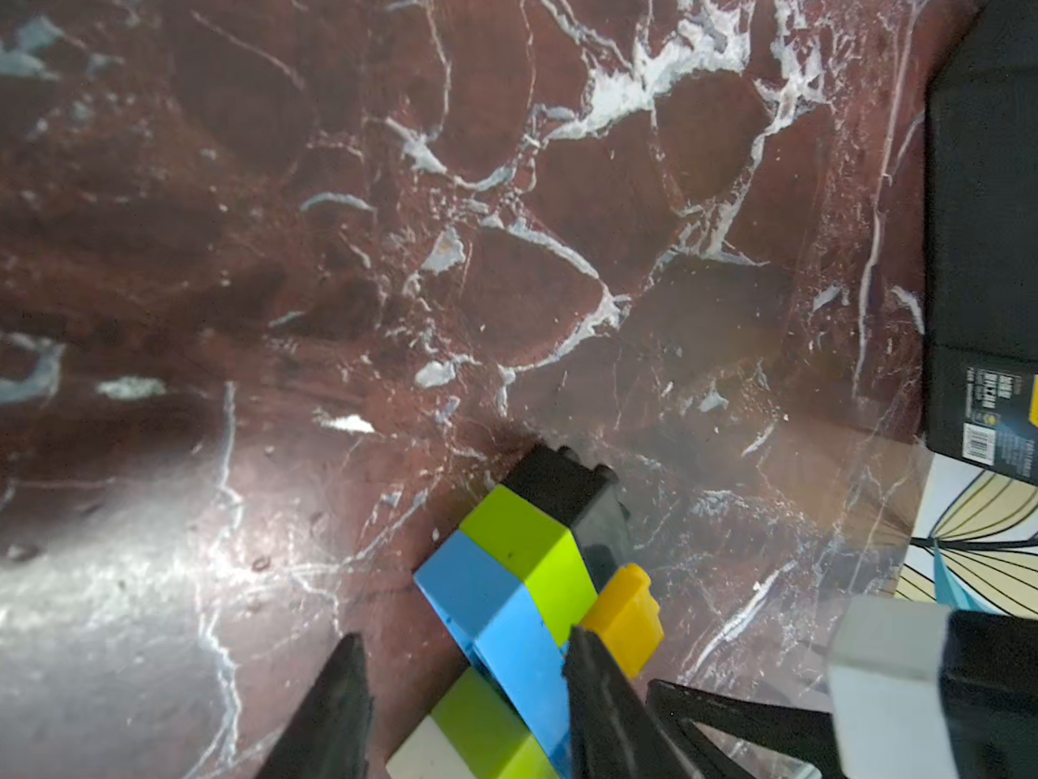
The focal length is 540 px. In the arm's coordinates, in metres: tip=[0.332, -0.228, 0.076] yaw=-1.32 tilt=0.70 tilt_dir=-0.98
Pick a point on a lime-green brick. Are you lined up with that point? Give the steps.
Lime-green brick: at (520, 536)
Going straight down, the gripper lands at: (322, 508)
Error right in the image ≈ 0.050 m
Error up in the image ≈ -0.017 m
Image right, in the arm's axes = (cos(yaw), sin(yaw)) = (cos(-1.32), sin(-1.32)) = (0.248, -0.969)
Image up, in the arm's axes = (-sin(yaw), cos(yaw)) = (0.969, 0.248)
Move = error right · image right + error up · image up = 0.050 · (0.248, -0.969) + (-0.017) · (0.969, 0.248) = (-0.004, -0.053) m
Target = tip + move = (0.332, -0.228) + (-0.004, -0.053) = (0.328, -0.281) m
Length of the move = √((-0.004)² + (-0.053)²) = 0.053 m
Lined up (within 0.02 m)? 0.053 ≥ 0.02, so no
